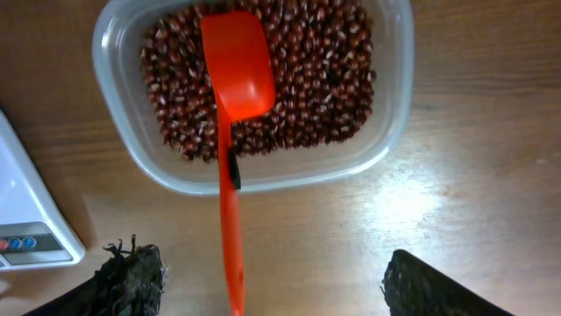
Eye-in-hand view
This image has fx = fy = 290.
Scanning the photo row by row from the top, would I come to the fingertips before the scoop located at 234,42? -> No.
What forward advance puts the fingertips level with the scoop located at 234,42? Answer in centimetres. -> Around 7.9 centimetres forward.
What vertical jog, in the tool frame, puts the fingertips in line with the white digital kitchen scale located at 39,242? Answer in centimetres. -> The up/down move of the end effector in its own frame that lines it up with the white digital kitchen scale located at 39,242 is 11.3 centimetres down.
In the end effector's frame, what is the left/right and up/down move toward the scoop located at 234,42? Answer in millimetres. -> Aligning the claw with the scoop located at 234,42 in the gripper's own frame takes 22 millimetres left and 64 millimetres up.
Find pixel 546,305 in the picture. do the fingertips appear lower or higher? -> The fingertips are higher in the picture.
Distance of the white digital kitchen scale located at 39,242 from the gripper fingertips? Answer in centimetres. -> About 28.8 centimetres from the white digital kitchen scale located at 39,242.
